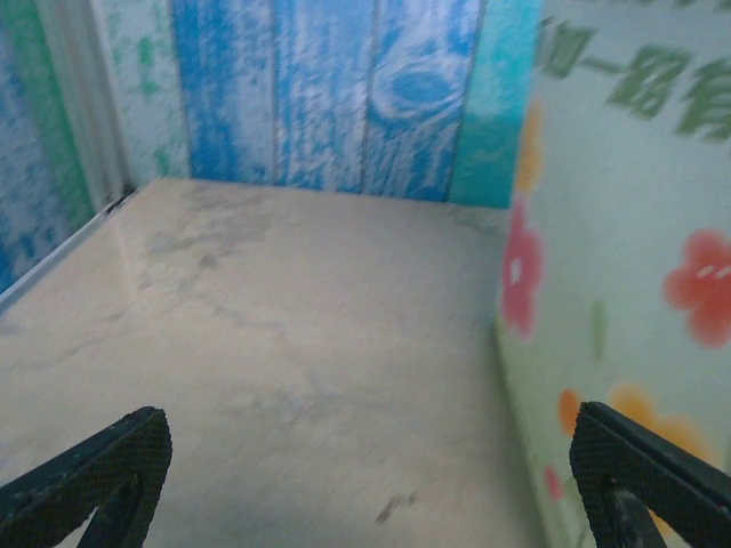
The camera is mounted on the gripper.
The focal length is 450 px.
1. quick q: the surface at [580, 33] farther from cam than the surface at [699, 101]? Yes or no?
Yes
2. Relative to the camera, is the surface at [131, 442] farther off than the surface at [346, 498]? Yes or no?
No
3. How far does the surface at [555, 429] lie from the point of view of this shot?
Approx. 0.174 m
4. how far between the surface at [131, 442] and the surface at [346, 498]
Approx. 0.150 m
